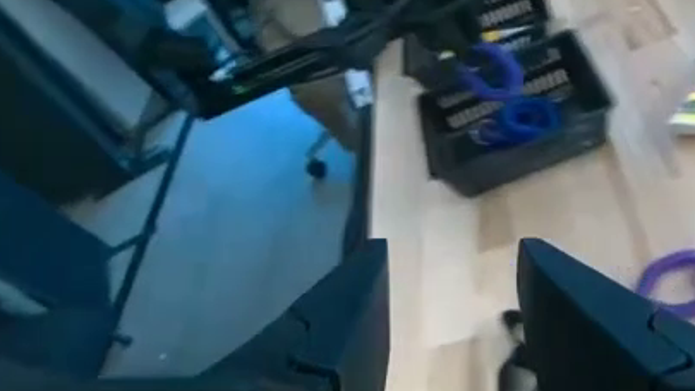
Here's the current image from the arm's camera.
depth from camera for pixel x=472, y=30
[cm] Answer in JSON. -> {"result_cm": 40.0}
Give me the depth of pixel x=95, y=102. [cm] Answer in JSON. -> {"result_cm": 288.3}
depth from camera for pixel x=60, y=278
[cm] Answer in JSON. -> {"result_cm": 207.7}
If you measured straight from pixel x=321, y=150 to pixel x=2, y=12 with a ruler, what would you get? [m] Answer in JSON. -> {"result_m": 1.582}
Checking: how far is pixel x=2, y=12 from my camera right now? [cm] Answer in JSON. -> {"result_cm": 253.0}
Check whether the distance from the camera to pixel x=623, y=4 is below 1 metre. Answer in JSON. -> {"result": true}
